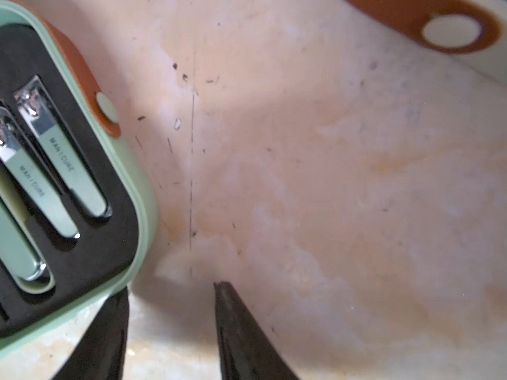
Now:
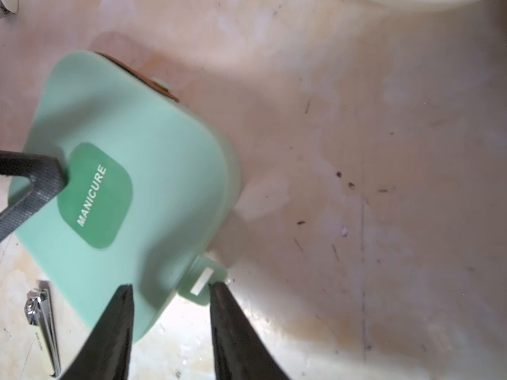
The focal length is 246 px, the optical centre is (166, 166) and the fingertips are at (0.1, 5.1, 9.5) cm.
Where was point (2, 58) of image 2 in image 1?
out of view
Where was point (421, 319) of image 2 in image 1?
[233, 201]
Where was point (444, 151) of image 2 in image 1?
[255, 43]
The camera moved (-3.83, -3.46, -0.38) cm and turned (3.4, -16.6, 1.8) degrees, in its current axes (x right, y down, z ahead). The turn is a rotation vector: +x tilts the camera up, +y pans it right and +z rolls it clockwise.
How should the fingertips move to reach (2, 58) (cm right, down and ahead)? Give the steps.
Same point in image 1: out of view, so can't triangulate
Estimated depth ≈ 19.1 cm
Right of the camera ≈ -12.8 cm
Down from the camera ≈ -7.9 cm
Offset = (right, down, depth) - fingertips = (-12.8, -7.9, 19.1) - (0.1, 5.1, 9.5) = (-12.9, -13.0, 9.6) cm
Between the fingers? no
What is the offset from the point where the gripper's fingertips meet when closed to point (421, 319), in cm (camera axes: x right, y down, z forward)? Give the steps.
Same point in image 1: (233, 201)
Lens distortion: small
Without the rotation = (233, 201) rotated by (-3.4, 16.6, -1.8) degrees = (322, 218)
Parallax in y = 218 - 319 = -101 px
Pixels from centre = 218 - 166 = 52 px
Depth = (focal length * move down - pixels from centre * move ahead) / parallax = (246 * (-3.46) - 52 * (-0.38)) / (-101) = (-851.16 - (-19.76)) / (-101) = -831.4 / (-101) = 8.2 cm
Right of the camera ≈ 8.6 cm
Down from the camera ≈ 4.8 cm
Offset = (right, down, depth) - fingertips = (8.6, 4.8, 8.2) - (0.1, 5.1, 9.5) = (8.5, -0.3, -1.3) cm
Between the fingers? no
